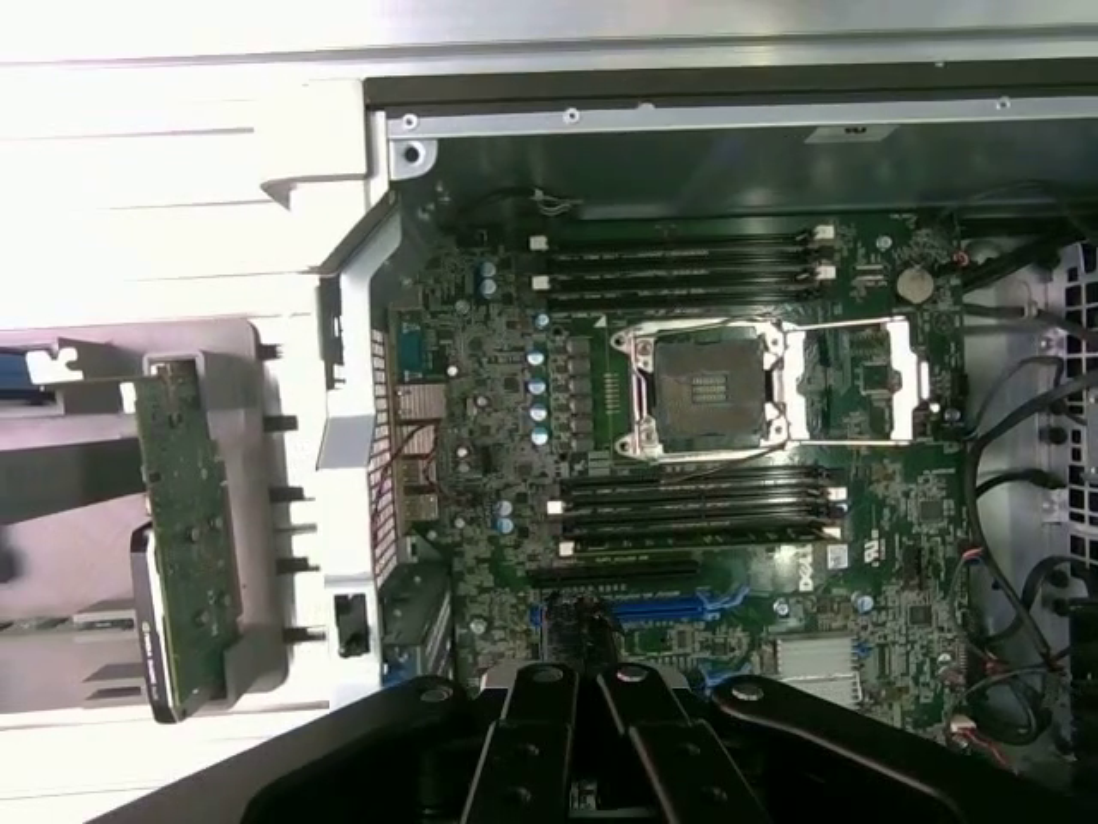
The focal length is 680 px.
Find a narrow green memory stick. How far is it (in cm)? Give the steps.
Position in the image: (180, 553)
Opposite edges: (158, 363), (201, 704)
Size in pixels = √((201 − 158)² + (704 − 363)²) = 344 px
Actual size ≈ 16.2 cm
Distance from the camera = focal length × actual size / size in pixels = 680 × 16.2 / 344 = 32.0 cm
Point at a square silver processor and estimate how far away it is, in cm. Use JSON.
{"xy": [723, 399], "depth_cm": 35.9}
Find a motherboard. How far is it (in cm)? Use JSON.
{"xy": [692, 424], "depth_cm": 36.0}
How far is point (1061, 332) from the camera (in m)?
0.37
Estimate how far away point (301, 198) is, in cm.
20.8
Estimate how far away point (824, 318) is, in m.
0.36
